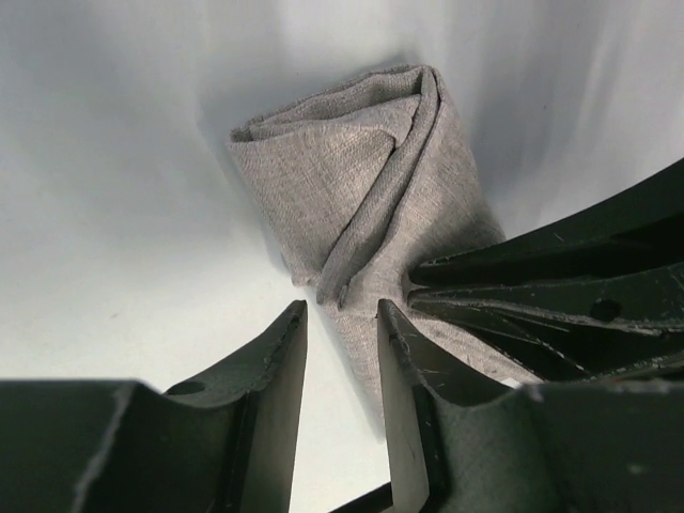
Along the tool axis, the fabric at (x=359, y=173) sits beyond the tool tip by 2.8 cm.
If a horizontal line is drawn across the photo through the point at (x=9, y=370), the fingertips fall above it.
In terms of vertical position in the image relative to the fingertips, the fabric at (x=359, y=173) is further up.
